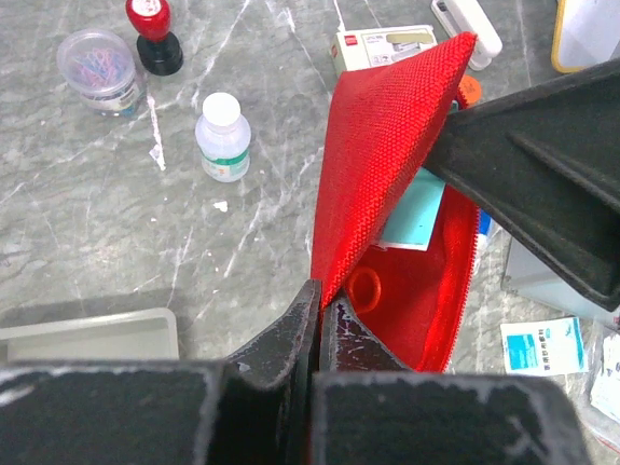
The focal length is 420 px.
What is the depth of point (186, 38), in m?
0.440
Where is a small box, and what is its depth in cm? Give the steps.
Pixel: (377, 46)
Endpoints: (332, 55), (432, 33)
Size in the image = √((432 − 332)² + (55 − 33)²) = 102 px
Physical size ≈ 11.4 cm
Depth = focal length × physical size ÷ size in the image = 420 × 11.4 ÷ 102 = 46.9 cm
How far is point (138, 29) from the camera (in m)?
0.367
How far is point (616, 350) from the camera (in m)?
0.465
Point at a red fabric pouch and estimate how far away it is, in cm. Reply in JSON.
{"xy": [408, 295], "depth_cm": 18.4}
